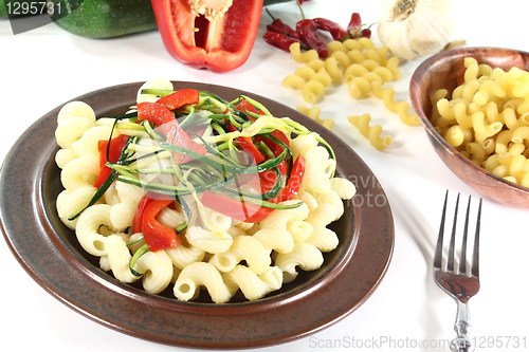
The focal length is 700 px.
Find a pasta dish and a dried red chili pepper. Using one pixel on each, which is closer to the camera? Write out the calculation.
Pasta dish: at (199, 193), depth ≈ 38.3 cm
Dried red chili pepper: at (279, 40), depth ≈ 65.3 cm
Depths: 38.3 < 65.3
Closer to the camera: pasta dish
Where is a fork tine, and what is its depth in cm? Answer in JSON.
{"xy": [464, 242], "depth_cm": 42.7}
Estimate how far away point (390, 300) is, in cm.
41.6
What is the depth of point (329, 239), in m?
0.41
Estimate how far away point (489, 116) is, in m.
0.49
